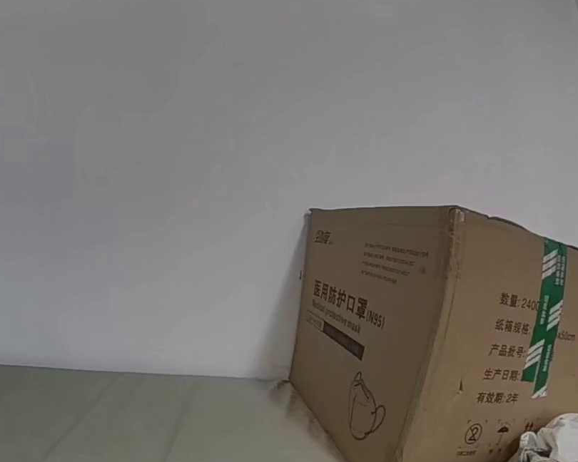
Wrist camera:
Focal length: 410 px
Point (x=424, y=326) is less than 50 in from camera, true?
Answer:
Yes
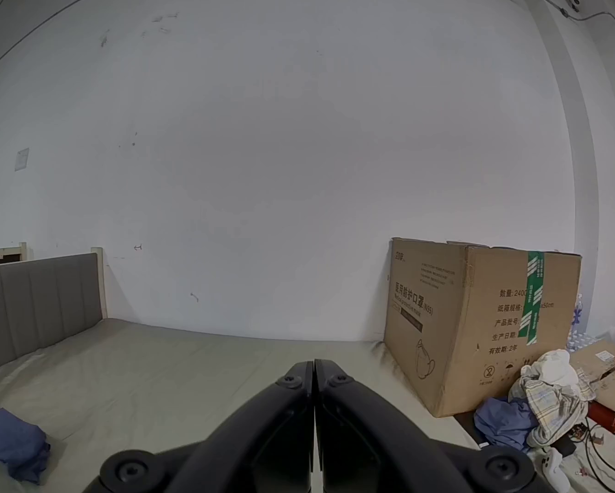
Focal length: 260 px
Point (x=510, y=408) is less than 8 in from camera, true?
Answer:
No
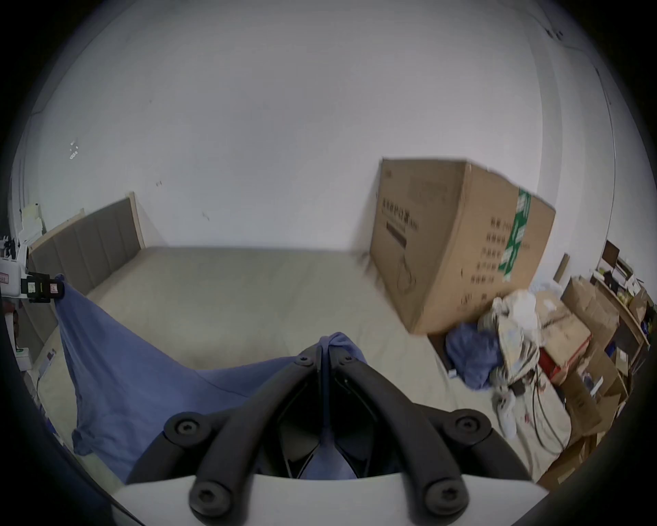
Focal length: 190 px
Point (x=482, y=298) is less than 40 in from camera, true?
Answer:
Yes
